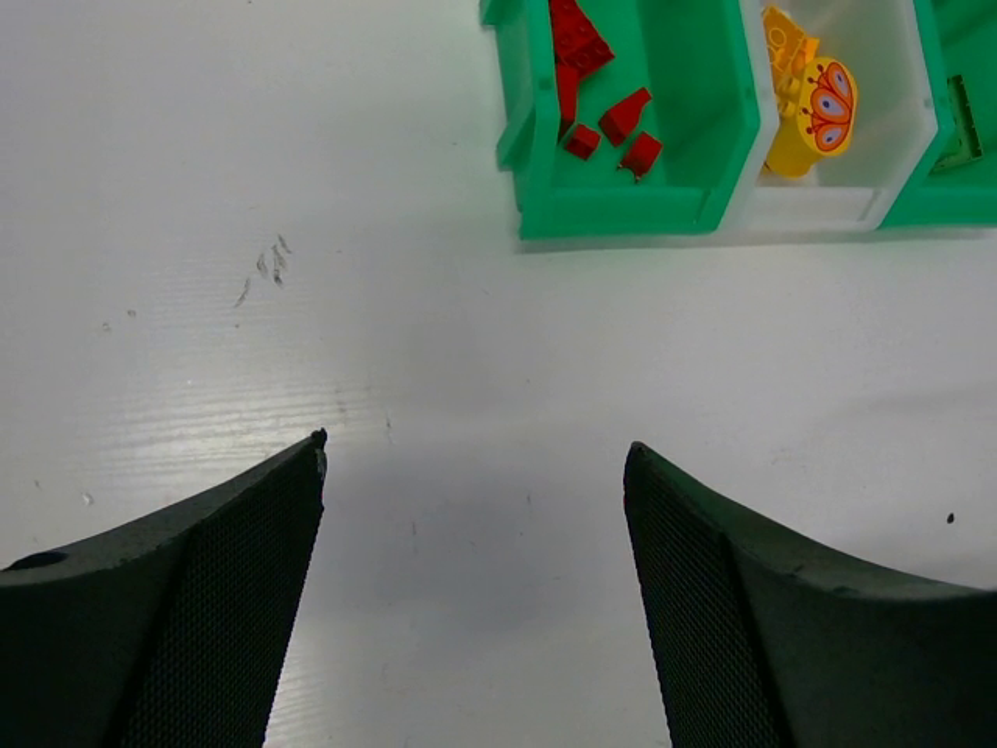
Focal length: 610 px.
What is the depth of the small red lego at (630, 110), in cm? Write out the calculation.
Real span ~ 3.5 cm
Endpoints: (607, 134), (648, 93)
Apparent span = sqrt((648 - 607)**2 + (134 - 93)**2) = 58 px
Distance from the camera = focal length * real span / apparent span = 610 * 3.5 / 58 = 36.8 cm
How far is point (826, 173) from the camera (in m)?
0.41
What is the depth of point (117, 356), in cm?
29.2
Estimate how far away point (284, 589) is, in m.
0.12
